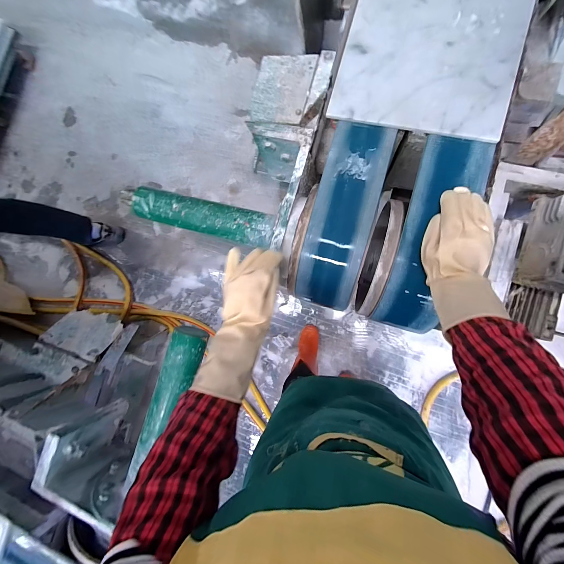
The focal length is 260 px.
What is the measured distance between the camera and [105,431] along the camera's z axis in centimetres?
70.9

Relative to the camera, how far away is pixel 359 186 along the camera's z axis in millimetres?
498

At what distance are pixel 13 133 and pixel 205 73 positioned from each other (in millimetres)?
1137

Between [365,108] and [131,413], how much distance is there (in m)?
1.342

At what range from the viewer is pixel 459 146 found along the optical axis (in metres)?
0.471

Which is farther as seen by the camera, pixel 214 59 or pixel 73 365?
pixel 214 59

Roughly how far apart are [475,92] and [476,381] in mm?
490

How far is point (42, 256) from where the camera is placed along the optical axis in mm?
1488

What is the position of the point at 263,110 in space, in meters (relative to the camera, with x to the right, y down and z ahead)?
(-0.066, -0.624, 0.961)

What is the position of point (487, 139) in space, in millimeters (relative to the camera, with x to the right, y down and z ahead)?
(358, -248, 460)

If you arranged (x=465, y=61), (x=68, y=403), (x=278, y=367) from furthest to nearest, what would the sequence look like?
(x=278, y=367), (x=68, y=403), (x=465, y=61)

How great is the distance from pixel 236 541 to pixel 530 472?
0.213 meters

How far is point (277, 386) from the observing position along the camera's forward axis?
1238mm

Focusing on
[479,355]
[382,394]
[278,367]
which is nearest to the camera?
[479,355]

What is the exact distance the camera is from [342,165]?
1.668 feet

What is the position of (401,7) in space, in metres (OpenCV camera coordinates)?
(0.223, -0.510, 0.490)

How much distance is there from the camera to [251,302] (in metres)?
0.435

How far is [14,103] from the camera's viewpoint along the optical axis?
146.9cm

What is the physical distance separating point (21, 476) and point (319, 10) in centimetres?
195.1

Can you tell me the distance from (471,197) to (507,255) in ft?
0.406

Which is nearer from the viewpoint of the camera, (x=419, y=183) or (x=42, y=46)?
(x=419, y=183)

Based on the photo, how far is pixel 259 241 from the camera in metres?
0.654

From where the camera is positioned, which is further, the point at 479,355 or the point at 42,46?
the point at 42,46
